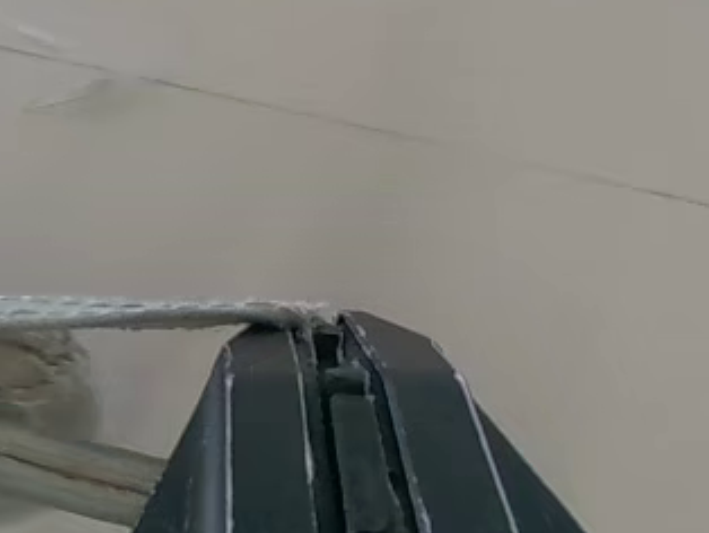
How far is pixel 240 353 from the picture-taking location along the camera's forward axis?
0.082 m

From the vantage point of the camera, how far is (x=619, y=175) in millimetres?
320

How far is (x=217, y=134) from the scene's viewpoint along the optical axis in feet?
1.034

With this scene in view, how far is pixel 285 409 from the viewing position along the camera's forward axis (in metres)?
0.073

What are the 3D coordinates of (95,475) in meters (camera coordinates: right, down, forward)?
(-0.029, 0.023, 0.096)

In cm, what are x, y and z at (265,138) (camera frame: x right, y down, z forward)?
(-3.2, -4.6, 31.7)

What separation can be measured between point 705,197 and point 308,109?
0.454ft

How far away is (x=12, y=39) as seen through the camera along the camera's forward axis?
1.099ft

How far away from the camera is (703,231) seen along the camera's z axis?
1.010 ft

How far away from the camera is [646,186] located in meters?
0.318

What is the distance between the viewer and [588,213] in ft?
1.012

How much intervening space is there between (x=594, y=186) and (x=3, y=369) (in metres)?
0.254

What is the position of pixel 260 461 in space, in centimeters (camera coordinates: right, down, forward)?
(-0.7, 1.5, 6.7)

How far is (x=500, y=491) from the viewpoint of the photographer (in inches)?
2.67
